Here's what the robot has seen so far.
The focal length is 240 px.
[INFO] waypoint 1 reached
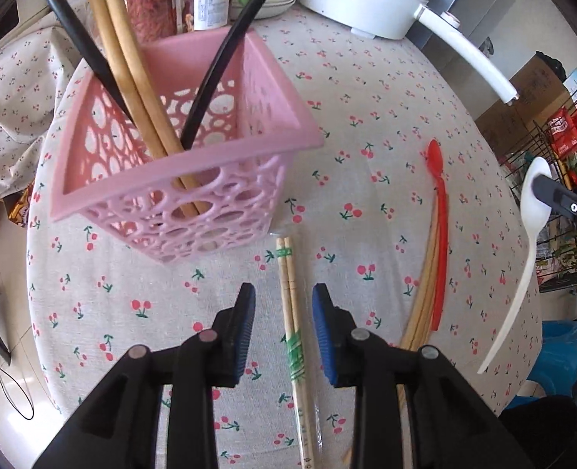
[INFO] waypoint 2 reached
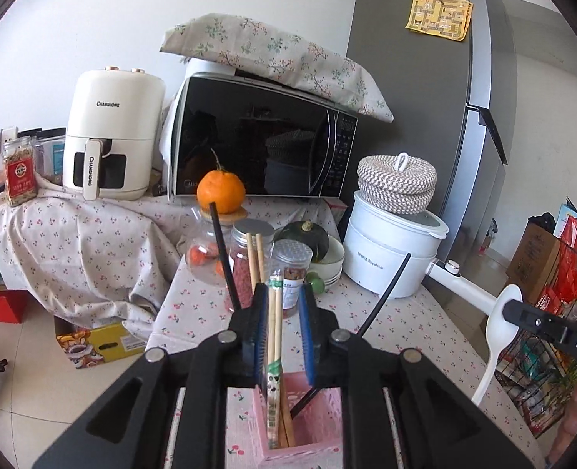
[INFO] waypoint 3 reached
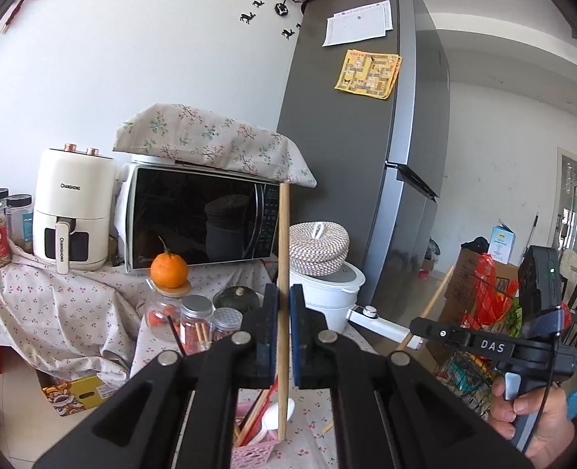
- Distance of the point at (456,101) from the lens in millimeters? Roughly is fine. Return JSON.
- {"value_mm": 2117}
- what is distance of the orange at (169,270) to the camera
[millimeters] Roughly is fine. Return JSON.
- {"value_mm": 421}
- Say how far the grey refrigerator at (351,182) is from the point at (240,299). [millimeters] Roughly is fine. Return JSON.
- {"value_mm": 513}
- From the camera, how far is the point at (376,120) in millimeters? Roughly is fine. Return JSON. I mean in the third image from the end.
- {"value_mm": 205}
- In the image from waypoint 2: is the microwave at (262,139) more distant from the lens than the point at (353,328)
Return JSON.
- {"value": true}
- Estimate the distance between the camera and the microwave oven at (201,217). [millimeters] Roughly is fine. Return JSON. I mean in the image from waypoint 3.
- {"value_mm": 569}
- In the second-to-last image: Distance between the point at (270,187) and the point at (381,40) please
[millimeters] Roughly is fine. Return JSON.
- {"value_mm": 721}
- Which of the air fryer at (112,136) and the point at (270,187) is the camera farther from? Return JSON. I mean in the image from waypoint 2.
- {"value": "point at (270,187)"}
